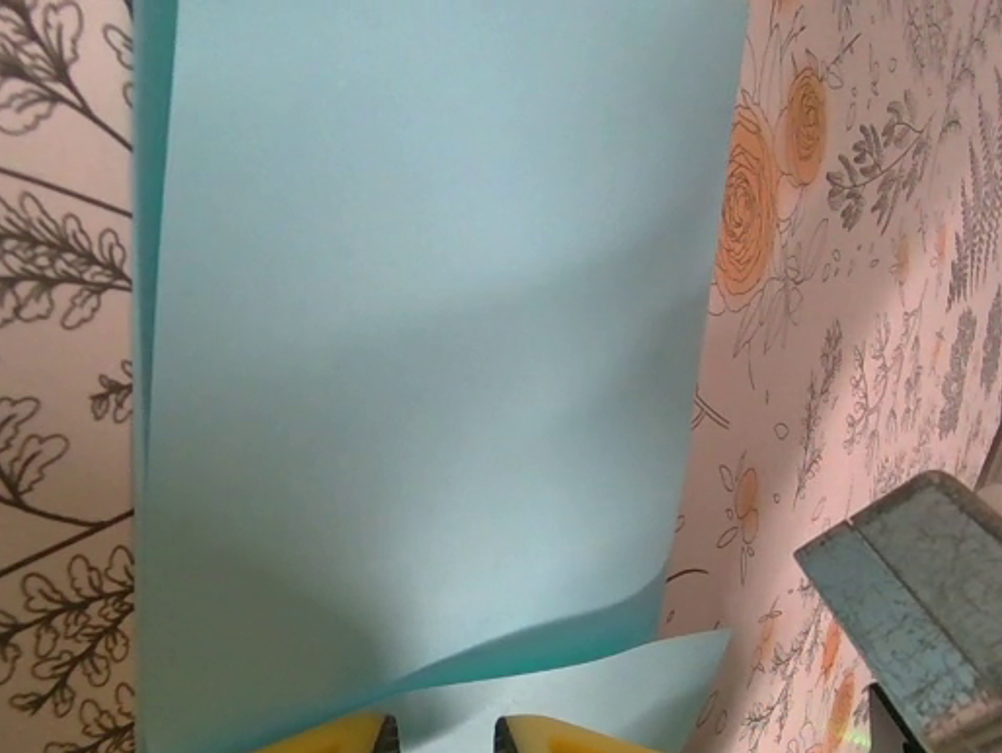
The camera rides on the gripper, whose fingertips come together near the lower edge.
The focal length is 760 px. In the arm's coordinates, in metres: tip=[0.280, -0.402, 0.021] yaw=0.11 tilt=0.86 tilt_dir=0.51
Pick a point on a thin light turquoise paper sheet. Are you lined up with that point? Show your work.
Thin light turquoise paper sheet: at (431, 268)
Going straight down, the gripper lands at: (400, 724)
Offset right in the image ≈ 0.005 m
Offset up in the image ≈ 0.058 m
Image right, in the arm's axes = (cos(yaw), sin(yaw)) = (cos(0.11), sin(0.11)) = (0.994, 0.110)
Image up, in the arm's axes = (-sin(yaw), cos(yaw)) = (-0.110, 0.994)
Move = offset right × image right + offset up × image up = 0.005 × (0.994, 0.110) + 0.058 × (-0.110, 0.994) = (-0.001, 0.058) m
New position = tip + move = (0.280, -0.402) + (-0.001, 0.058) = (0.279, -0.344) m
Length of the move = √((-0.001)² + 0.058²) = 0.058 m
Lined up (within 0.02 m)? 0.058 ≥ 0.02, so no
